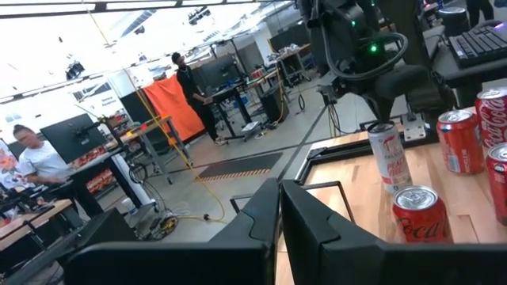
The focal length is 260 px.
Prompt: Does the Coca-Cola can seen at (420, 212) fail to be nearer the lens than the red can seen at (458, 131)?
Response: no

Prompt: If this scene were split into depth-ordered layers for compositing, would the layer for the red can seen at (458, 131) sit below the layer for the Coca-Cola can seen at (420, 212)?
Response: yes

